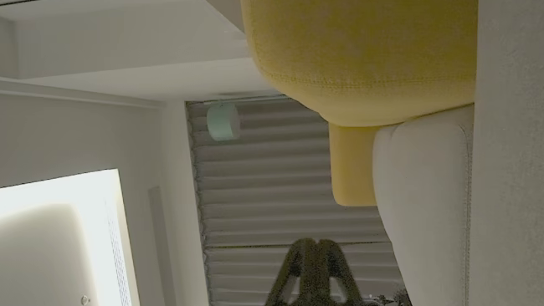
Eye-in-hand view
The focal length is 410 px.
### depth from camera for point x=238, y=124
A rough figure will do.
393cm

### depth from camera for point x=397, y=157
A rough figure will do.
109cm

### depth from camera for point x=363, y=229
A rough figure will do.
382cm

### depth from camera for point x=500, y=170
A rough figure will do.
33cm

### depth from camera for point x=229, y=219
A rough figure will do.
408cm

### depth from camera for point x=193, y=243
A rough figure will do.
411cm

